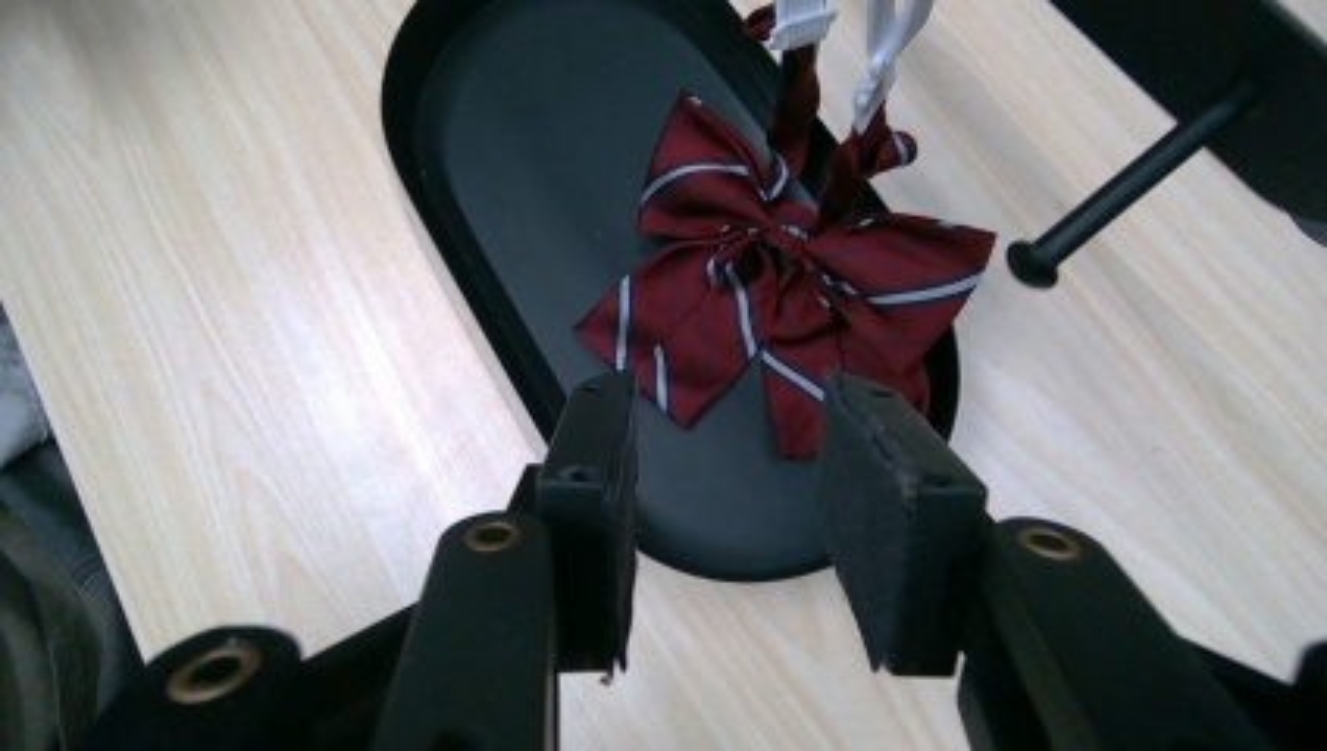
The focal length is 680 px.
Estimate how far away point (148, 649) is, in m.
0.28
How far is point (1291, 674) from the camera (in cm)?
24.0
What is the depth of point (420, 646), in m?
0.06
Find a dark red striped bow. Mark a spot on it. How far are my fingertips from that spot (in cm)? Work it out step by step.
Where the fingertips would meet: pixel (715, 427), depth ≈ 11.2 cm
Dark red striped bow: pixel (830, 298), depth ≈ 25.1 cm
Forward = object depth - fingertip depth = 25.1 - 11.2 = 13.9 cm
Right of the fingertips ≈ 5.4 cm
Down from the fingertips ≈ -3.7 cm
Distance = sqrt(forward^2 + right^2 + down^2) = sqrt(13.9^2 + 5.4^2 + (-3.7)^2) = 15.4 cm
